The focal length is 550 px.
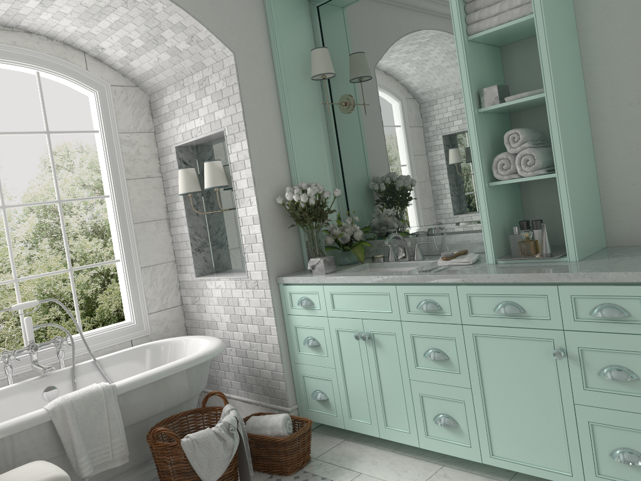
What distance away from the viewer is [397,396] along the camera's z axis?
11.0ft

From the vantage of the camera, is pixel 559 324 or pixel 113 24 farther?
pixel 113 24

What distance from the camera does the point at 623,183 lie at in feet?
9.81

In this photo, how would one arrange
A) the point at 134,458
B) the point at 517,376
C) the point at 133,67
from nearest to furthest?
1. the point at 517,376
2. the point at 134,458
3. the point at 133,67

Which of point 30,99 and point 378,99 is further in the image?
point 30,99

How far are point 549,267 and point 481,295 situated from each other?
0.36 m

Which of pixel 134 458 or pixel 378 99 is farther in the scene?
pixel 378 99

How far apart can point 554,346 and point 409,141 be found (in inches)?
70.1

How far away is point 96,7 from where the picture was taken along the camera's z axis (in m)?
3.72

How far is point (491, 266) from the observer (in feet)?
9.94

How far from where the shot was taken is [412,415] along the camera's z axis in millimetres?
3275

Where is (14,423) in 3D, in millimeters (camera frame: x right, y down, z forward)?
(-1561, 1049, 2826)

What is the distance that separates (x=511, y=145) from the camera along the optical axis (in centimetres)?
300

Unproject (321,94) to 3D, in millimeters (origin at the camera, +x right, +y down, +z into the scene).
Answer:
(7, -968, 4395)

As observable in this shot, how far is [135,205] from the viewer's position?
4554 millimetres

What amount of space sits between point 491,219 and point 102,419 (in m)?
2.44

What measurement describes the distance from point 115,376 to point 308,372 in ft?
4.62

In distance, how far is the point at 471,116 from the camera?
3078mm

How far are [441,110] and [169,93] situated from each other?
2.21 meters

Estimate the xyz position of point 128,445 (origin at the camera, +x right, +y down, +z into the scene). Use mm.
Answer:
(-1166, 1383, 3360)

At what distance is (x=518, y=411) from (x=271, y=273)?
1.86 m

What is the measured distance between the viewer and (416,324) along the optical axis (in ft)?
10.4

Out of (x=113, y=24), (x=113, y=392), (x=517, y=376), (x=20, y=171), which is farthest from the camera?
(x=20, y=171)
